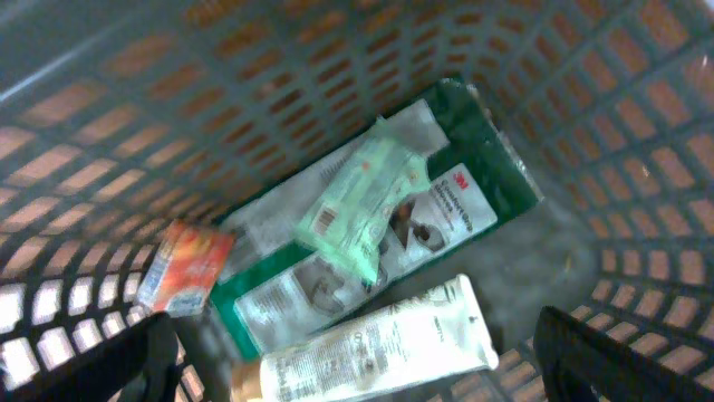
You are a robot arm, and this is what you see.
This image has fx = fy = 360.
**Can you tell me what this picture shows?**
It looks down into a dark basket with slotted sides, holding a green and white 3M packet, a pale green wrapped pack, a small orange packet and a white item that looks like a tube.

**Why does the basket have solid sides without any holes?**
The basket's sides aren't solid; they're covered in rows of slots.

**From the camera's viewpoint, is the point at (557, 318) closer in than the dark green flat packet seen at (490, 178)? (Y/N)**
Y

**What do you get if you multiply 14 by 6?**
Multiplying 14 by 6 gives 84.

